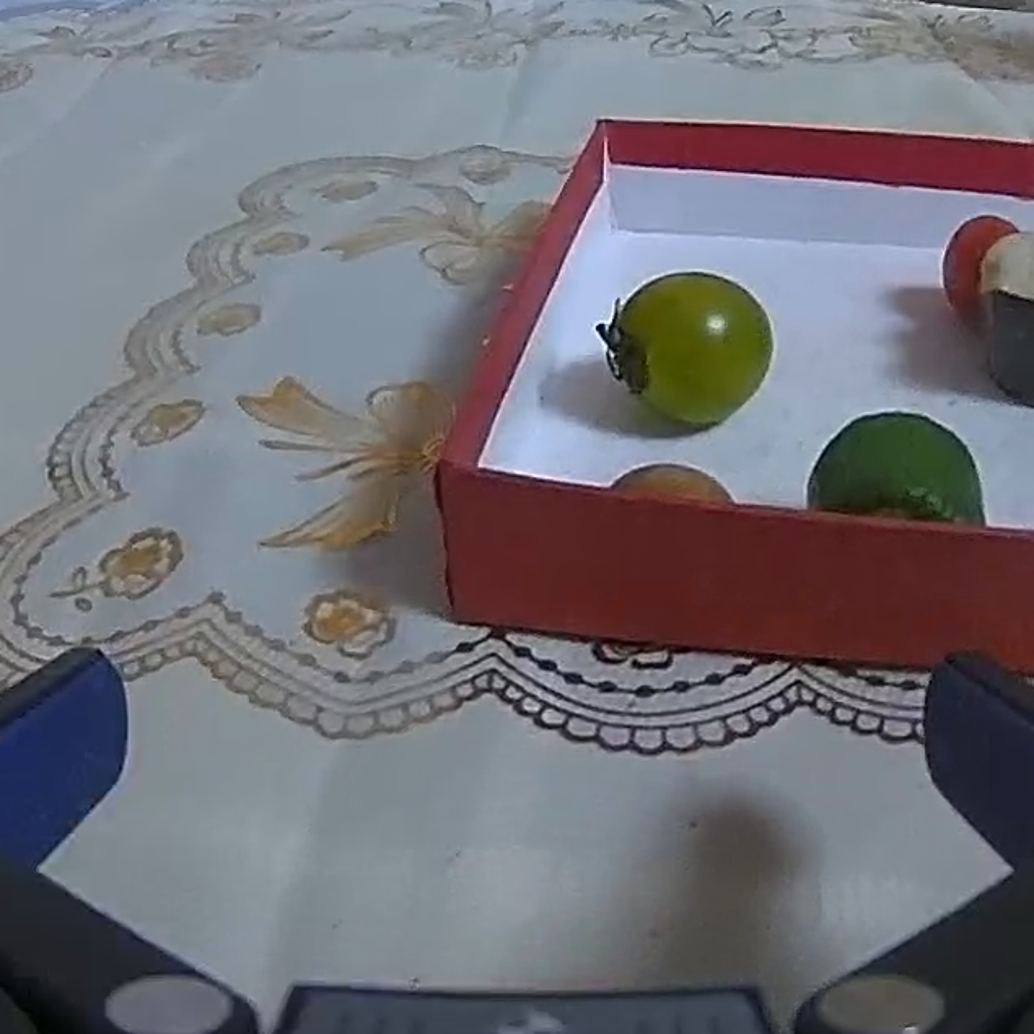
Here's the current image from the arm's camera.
A point further along the ray from the small red tomato at (981, 243) past the green tomato at (691, 346) lies on which side of the green tomato at (691, 346), right or left? -> left
If something were placed exactly halfway between the green tomato at (691, 346) and the small red tomato at (981, 243), would it appear to the right of the green tomato at (691, 346)? -> yes
